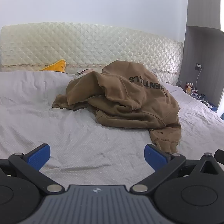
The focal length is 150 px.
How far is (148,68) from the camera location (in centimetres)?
136.9

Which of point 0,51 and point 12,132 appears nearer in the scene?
point 12,132

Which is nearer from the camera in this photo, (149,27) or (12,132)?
(12,132)

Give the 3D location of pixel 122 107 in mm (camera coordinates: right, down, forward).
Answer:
(53, -23, 699)

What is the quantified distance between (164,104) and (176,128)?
14.6 cm

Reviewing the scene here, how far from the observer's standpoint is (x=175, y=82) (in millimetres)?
1542

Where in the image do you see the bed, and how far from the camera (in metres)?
(10, 114), 0.594 metres

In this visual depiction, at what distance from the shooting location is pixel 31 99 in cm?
74.1

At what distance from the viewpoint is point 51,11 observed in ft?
3.266

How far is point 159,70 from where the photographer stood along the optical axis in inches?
55.70

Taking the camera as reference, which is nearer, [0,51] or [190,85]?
[0,51]

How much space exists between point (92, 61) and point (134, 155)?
947 millimetres

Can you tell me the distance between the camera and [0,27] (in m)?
0.878

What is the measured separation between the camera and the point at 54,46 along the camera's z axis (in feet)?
3.461

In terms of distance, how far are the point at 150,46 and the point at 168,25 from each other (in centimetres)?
42.1

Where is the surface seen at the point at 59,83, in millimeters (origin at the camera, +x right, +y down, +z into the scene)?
(-331, -182, 869)

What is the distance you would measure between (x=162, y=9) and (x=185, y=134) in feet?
4.566

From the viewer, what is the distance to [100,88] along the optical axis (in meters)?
0.740
